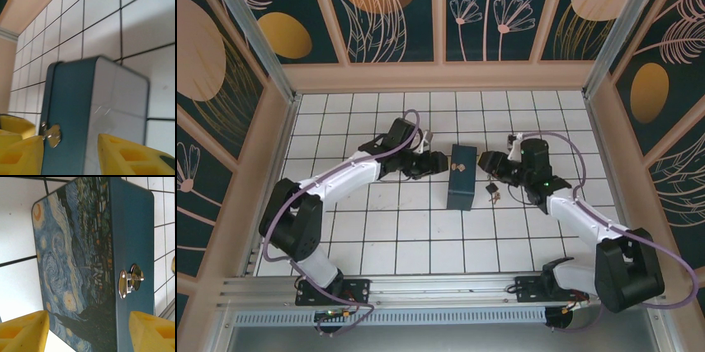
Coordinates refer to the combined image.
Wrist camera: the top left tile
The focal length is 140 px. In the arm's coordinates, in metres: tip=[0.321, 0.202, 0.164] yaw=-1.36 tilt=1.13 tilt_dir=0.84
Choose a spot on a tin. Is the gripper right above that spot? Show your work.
Tin: at (74, 109)
Spot straight below the gripper: (163, 140)
Error right in the picture ≈ -0.026 m
Error up in the picture ≈ 0.029 m
Picture right, in the arm's axes = (cos(yaw), sin(yaw)) = (cos(-1.36), sin(-1.36)) = (0.209, -0.978)
Picture up, in the arm's axes = (-sin(yaw), cos(yaw)) = (0.978, 0.209)
Move = error right × picture right + error up × picture up = -0.026 × (0.209, -0.978) + 0.029 × (0.978, 0.209) = (0.023, 0.031) m
Target = tip + move = (0.321, 0.202) + (0.023, 0.031) = (0.344, 0.233) m
Distance to move = √(0.023² + 0.031²) = 0.039 m
Lined up (within 0.02 m)? 0.039 ≥ 0.02, so no
